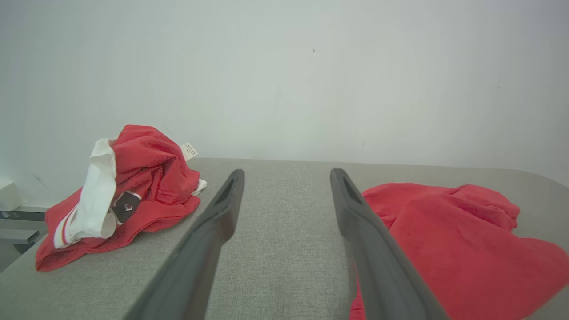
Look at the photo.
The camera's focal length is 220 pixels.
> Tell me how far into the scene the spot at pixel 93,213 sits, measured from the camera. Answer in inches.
About 8.4in
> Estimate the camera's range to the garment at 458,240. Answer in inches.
About 9.6in
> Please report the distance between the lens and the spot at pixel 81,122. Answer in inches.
About 23.5in
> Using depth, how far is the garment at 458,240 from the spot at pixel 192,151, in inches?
About 15.5in
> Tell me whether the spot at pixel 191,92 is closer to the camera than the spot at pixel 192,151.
Nope
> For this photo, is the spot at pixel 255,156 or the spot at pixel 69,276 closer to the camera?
The spot at pixel 69,276
